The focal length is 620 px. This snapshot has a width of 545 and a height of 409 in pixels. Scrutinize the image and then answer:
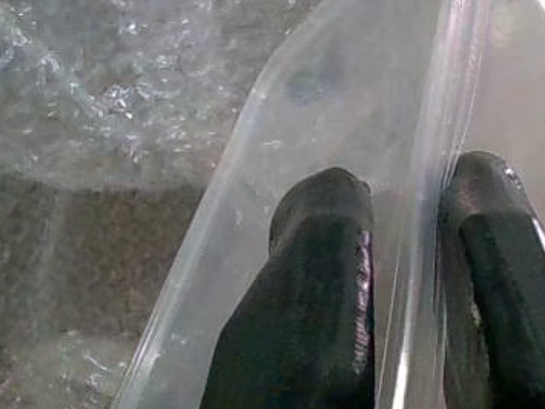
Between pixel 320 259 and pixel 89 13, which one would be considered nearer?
pixel 320 259

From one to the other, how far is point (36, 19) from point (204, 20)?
1.73 inches

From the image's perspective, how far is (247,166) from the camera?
0.158 metres

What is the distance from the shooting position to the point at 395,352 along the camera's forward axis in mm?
78

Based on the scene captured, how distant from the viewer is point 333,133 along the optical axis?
0.154 m

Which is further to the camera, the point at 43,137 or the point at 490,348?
the point at 43,137

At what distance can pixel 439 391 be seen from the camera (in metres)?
0.078

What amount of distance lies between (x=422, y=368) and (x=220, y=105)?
11.4cm

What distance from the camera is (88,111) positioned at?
166 mm

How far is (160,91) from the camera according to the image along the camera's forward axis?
170 millimetres

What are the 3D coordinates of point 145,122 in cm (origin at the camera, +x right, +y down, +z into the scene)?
(-3.4, -2.2, 17.2)

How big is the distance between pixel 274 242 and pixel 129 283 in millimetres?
153

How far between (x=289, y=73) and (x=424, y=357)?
0.099 m

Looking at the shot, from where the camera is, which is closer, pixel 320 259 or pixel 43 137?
pixel 320 259

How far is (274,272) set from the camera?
0.070m

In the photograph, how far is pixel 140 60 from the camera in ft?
0.521

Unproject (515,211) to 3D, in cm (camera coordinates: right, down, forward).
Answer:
(2.9, 0.1, 7.3)
